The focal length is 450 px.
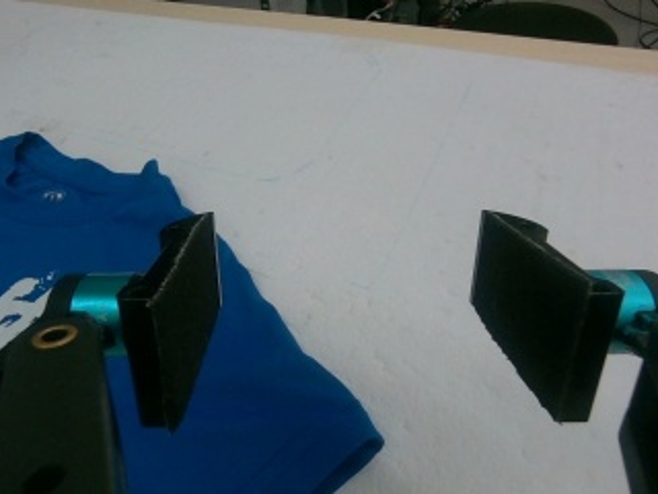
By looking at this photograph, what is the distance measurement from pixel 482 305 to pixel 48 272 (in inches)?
9.17

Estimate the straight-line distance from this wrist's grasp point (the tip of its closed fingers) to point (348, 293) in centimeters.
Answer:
10.9

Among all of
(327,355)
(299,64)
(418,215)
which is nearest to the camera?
(327,355)

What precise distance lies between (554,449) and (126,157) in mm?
301

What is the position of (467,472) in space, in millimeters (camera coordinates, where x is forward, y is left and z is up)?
(164, -50, -81)

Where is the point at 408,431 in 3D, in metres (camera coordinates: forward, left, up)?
(0.175, -0.030, -0.071)

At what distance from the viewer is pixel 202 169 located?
0.293 meters

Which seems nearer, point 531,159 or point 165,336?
point 165,336

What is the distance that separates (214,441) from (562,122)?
0.924ft

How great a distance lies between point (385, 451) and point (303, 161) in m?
0.184

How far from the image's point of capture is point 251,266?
235 millimetres

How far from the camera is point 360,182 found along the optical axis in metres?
0.273

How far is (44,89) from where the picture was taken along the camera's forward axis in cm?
39.2

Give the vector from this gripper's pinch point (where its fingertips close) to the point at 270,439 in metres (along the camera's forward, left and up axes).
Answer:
(0.055, 0.024, -0.066)

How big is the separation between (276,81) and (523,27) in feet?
2.448

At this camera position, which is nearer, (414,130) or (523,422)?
(523,422)

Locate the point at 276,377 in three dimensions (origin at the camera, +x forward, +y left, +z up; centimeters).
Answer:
(18.5, 2.2, -5.4)

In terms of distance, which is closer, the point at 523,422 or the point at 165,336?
the point at 165,336

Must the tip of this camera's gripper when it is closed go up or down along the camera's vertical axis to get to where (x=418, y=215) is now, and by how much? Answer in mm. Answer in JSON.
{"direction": "up", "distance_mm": 24}

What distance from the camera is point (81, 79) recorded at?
0.400m

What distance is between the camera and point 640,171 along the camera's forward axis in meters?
0.263

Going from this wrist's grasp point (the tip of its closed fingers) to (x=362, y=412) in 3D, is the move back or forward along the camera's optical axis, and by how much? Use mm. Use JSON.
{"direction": "forward", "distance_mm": 57}

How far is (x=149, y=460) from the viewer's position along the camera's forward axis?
0.549 ft

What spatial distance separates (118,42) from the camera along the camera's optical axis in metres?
0.451

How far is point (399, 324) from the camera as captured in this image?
0.678ft

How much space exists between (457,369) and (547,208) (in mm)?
113

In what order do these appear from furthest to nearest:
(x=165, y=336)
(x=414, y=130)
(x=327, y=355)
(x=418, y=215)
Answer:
(x=414, y=130)
(x=418, y=215)
(x=327, y=355)
(x=165, y=336)
